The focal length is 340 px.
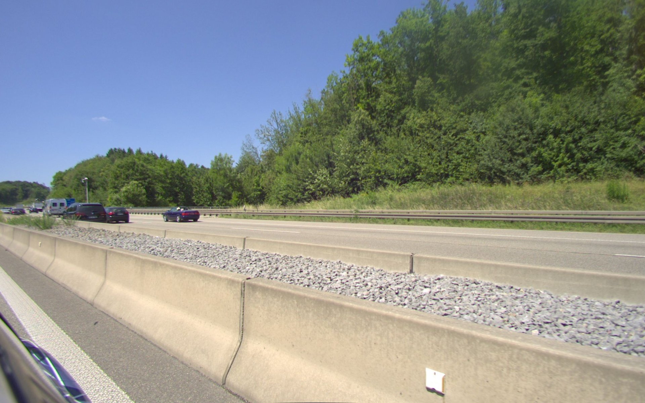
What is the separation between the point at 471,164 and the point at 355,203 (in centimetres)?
975

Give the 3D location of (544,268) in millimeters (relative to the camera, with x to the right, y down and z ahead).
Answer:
(4713, 1379, 6958)

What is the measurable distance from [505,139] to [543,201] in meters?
6.22

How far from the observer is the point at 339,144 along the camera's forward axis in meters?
38.3

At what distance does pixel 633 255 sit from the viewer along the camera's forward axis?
330 inches

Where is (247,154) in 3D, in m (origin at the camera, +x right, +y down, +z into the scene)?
(-14.40, -9.02, 68.44)

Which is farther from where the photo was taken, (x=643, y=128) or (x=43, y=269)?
(x=643, y=128)

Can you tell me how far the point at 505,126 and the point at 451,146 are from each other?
4.32m

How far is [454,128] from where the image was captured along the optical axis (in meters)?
28.7

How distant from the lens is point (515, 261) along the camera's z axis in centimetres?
790

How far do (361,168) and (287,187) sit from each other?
38.3 ft

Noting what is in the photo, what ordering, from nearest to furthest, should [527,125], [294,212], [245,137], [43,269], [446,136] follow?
[43,269], [527,125], [446,136], [294,212], [245,137]

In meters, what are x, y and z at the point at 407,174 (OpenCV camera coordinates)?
(8.11, -2.27, 30.28)

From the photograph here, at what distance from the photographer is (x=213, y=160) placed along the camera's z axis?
2034 inches

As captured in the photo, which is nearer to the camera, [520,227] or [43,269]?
[43,269]

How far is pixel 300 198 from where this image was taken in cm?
3723

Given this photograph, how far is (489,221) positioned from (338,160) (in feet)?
59.2

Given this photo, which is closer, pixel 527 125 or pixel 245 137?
pixel 527 125

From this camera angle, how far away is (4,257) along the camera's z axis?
10.4 meters

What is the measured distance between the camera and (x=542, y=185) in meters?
22.2

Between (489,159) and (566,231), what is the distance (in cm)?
1020

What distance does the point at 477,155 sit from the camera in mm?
25874

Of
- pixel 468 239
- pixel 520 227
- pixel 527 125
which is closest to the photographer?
pixel 468 239
